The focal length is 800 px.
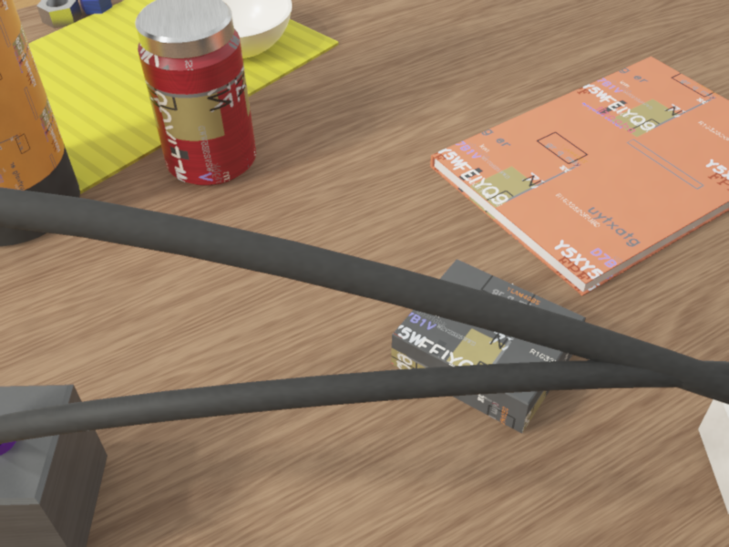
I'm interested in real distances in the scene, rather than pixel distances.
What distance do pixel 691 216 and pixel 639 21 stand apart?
10.97 inches

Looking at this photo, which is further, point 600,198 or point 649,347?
point 600,198

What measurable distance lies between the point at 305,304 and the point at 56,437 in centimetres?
18.2

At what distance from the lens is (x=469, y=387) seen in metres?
0.257

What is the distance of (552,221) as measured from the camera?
20.83 inches

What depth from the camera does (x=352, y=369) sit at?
46.3 centimetres

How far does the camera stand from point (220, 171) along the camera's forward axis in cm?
56.6

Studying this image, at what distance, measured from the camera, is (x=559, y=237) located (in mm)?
519

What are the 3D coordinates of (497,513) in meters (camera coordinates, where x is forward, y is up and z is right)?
(0.399, -0.120, 0.066)

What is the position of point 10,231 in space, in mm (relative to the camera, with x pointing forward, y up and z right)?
(528, 28, -234)

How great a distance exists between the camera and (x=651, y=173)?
0.562 meters

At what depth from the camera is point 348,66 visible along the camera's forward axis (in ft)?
2.253

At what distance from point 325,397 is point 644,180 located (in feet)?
1.256

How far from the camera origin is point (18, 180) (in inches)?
19.96

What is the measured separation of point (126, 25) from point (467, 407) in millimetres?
502

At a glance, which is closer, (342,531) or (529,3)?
(342,531)

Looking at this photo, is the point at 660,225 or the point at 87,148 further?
the point at 87,148
